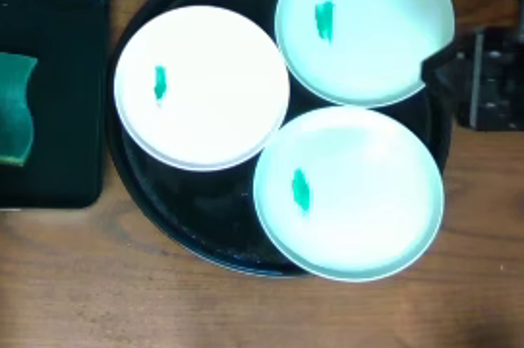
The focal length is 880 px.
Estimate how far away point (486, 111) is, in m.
0.550
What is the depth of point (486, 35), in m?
0.546
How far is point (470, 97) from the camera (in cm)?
55.0
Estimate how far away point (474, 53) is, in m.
0.549
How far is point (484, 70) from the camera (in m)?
0.548
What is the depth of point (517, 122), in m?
0.560
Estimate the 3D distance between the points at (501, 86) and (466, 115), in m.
0.029
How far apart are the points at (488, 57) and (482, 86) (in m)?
0.018
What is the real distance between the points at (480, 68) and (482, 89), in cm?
1.3
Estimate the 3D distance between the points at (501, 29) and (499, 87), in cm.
3.6
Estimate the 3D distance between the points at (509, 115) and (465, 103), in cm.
3.0
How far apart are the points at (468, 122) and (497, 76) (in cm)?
3.4
